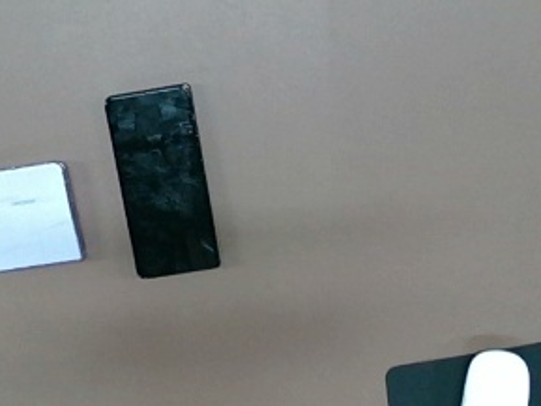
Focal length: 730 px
> How far is the point at (203,146) to the point at (300,73)? Measure in millimetres. Roughly is fine.
approx. 100 mm
> Let me know the depth of the point at (141,90). Measure in millimetres. Roughly is fine.
approx. 588 mm
> From where this photo was taken, how far away is the point at (300,73)? Measure in millimetres. Roughly is fine.
approx. 602 mm
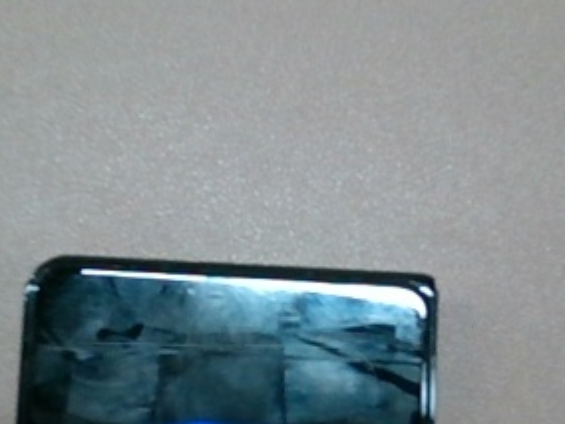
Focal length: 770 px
> How far is the point at (319,229) to the point at (420,92)? Measure in millimetres. Roughly is fine.
approx. 33 mm
> Let me know the depth of the point at (538,72). Measure in millimetres. Roughly is fine.
approx. 152 mm
> From where this photo was taken, how far away is the point at (534,281)? Measure in millimetres. Roughly is fine.
approx. 144 mm
